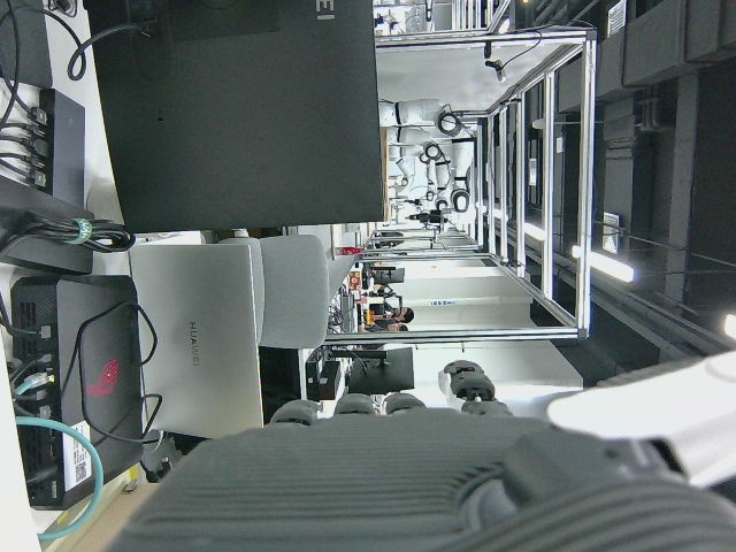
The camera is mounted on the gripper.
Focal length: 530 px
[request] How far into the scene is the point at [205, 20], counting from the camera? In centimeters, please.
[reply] I'd estimate 63.3 cm.
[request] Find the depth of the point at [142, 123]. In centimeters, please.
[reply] Its depth is about 67.3 cm.
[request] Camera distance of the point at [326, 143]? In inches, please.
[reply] Somewhere near 26.1 in.
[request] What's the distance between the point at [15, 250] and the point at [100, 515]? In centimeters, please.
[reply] Estimated: 37.7 cm.
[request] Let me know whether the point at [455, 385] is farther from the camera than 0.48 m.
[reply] No.
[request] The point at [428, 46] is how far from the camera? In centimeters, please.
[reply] Depth: 188.7 cm.
